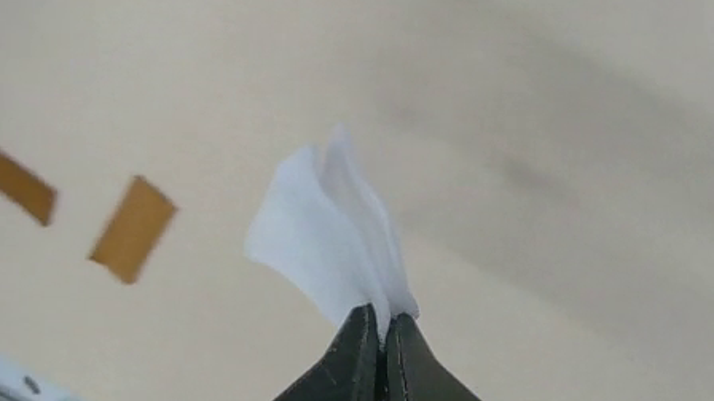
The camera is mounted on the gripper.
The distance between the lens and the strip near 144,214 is 30 cm.
